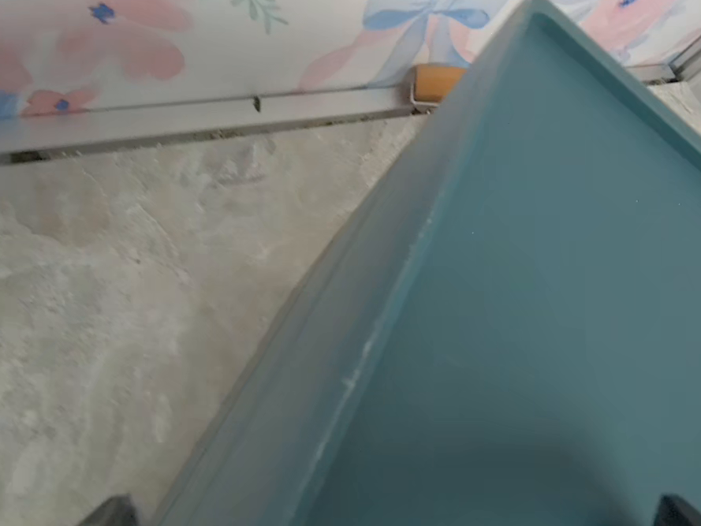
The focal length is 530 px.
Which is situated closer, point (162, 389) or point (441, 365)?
point (441, 365)

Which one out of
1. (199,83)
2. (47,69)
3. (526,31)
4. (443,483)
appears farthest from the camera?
(199,83)

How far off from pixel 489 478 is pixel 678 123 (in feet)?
0.38

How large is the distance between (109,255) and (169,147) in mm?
74

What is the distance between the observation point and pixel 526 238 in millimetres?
113

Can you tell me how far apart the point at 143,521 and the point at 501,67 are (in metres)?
0.25

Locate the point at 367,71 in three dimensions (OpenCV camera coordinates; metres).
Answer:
(0.015, -0.150, 0.430)

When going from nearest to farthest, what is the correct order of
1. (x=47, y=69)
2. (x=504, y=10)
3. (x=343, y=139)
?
1. (x=47, y=69)
2. (x=343, y=139)
3. (x=504, y=10)

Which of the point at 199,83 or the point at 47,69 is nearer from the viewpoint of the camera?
the point at 47,69

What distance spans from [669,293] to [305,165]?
0.905ft

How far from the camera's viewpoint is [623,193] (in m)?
0.13

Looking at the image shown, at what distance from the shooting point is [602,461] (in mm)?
101

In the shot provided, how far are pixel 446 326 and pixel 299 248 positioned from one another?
0.827 ft

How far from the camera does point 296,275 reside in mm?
336

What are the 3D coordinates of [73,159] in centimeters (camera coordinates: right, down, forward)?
(-15.4, -5.6, 31.1)

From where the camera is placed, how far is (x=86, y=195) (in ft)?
1.00

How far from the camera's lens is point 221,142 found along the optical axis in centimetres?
34.9

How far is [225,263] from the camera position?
0.32m

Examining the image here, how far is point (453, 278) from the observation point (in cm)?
10.2

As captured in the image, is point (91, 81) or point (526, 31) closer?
point (526, 31)

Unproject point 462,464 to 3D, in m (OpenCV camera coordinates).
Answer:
(0.019, 0.031, 0.091)

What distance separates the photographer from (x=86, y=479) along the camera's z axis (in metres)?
0.26

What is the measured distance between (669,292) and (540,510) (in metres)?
0.07
